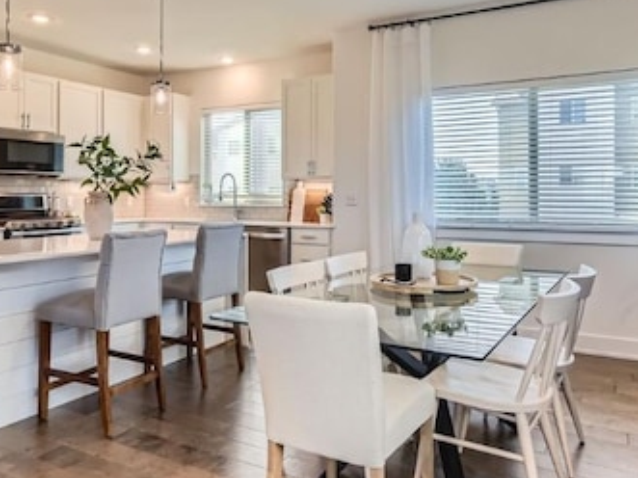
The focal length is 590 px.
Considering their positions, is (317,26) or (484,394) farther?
(317,26)

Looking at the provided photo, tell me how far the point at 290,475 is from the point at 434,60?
3.48 meters

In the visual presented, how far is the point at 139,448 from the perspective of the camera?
274 centimetres

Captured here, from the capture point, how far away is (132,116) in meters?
6.46

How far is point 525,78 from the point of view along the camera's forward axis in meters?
4.49

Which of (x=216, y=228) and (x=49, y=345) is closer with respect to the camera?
(x=49, y=345)

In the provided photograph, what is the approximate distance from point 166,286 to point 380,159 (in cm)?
214

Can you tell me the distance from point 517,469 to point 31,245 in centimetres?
269

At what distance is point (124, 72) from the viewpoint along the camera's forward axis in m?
6.81

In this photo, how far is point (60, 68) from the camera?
5953 millimetres

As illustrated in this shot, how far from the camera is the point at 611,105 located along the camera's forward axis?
14.1 feet

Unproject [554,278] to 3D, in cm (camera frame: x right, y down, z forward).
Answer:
(130, 21, 336)

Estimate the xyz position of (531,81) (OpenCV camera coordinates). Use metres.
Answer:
(1.61, -1.21, 4.49)

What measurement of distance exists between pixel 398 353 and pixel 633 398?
1884 mm

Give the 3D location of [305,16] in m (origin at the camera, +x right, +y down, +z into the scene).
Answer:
(-0.12, -1.85, 4.76)

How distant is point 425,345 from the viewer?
1980 mm

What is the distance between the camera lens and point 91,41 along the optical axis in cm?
544

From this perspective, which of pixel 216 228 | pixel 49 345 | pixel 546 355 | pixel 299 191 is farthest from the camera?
pixel 299 191

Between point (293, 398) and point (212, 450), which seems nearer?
point (293, 398)

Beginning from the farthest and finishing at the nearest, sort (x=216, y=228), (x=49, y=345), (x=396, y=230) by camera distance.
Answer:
1. (x=396, y=230)
2. (x=216, y=228)
3. (x=49, y=345)

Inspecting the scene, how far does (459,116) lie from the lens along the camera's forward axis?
482 cm

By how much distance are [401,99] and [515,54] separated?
92 cm

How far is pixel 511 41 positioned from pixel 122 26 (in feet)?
10.6
